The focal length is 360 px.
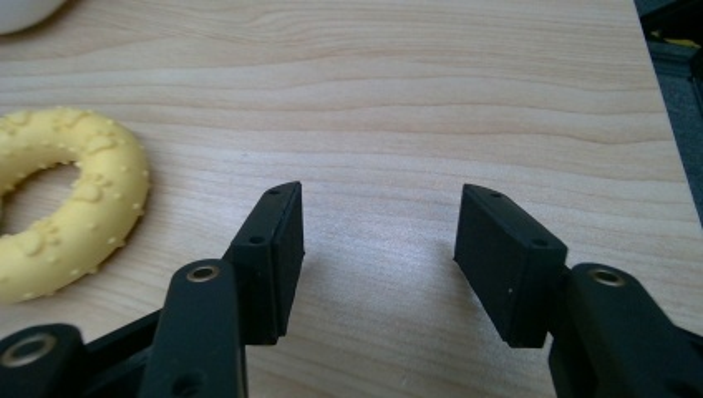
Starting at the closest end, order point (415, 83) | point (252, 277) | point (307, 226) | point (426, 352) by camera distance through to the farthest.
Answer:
1. point (252, 277)
2. point (426, 352)
3. point (307, 226)
4. point (415, 83)

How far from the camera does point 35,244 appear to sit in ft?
0.32

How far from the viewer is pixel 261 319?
72mm

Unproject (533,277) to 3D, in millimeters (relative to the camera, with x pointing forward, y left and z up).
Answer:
(67, -34, -15)

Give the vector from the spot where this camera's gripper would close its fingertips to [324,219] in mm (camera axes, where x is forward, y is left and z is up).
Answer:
(8, 18, 0)

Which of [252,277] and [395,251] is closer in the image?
[252,277]

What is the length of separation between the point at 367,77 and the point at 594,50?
101 millimetres

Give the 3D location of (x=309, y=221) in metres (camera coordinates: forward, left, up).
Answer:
(0.120, 0.014, -0.008)

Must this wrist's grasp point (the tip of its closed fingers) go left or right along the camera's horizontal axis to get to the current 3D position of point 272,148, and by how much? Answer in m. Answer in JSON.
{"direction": "left", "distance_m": 0.038}

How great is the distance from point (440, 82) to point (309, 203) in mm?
77

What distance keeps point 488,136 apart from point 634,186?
1.99 inches

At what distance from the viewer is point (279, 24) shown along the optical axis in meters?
0.17

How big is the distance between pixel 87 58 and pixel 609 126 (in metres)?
0.23

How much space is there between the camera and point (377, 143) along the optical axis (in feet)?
0.44

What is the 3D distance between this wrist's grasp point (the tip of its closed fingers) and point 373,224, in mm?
7

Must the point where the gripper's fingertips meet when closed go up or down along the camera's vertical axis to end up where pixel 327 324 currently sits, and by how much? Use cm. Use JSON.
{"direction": "down", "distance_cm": 2.9}

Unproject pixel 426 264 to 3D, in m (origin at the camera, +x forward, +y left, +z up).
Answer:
(0.111, -0.023, -0.020)

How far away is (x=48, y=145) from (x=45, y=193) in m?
0.02

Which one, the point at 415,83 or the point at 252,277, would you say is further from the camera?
the point at 415,83

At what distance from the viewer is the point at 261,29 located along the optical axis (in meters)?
0.17

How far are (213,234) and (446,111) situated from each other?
0.321 feet

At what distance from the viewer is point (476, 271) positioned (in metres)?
0.09

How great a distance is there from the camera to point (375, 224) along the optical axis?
11.9cm

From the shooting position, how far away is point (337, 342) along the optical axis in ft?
0.33

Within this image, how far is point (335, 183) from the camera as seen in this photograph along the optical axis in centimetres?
12.7

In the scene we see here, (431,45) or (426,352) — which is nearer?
(426,352)

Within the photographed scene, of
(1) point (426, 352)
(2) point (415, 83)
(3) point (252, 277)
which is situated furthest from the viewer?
(2) point (415, 83)
